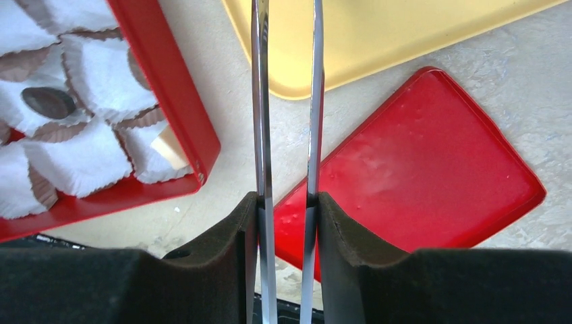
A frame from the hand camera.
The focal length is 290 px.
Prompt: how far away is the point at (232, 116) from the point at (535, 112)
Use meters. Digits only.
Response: 0.273

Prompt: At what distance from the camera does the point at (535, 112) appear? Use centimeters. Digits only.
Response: 26.0

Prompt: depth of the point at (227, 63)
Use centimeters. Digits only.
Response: 24.0

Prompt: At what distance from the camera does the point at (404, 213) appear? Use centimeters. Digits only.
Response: 31.3

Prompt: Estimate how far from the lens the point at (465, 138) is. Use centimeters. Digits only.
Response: 27.1

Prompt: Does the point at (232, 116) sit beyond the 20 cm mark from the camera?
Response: Yep.

